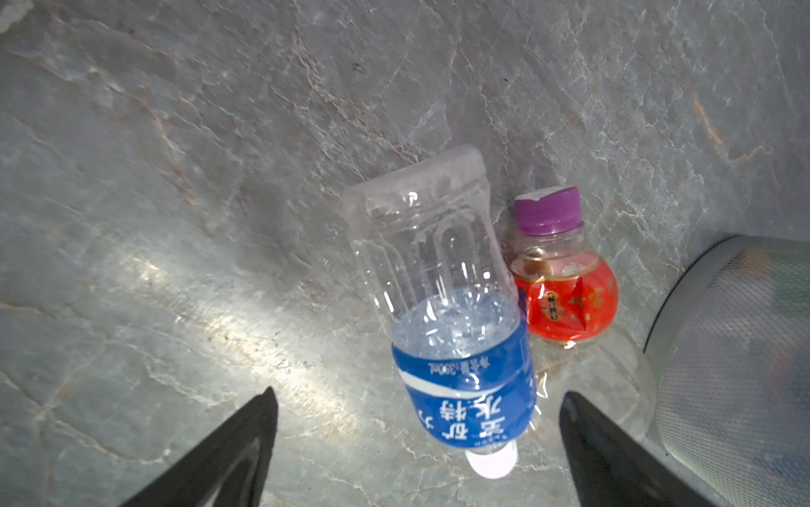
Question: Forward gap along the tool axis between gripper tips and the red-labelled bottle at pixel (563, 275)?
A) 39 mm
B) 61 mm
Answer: B) 61 mm

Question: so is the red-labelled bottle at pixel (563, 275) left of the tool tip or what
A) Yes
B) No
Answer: B) No

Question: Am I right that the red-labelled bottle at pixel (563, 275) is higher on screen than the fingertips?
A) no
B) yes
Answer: B) yes

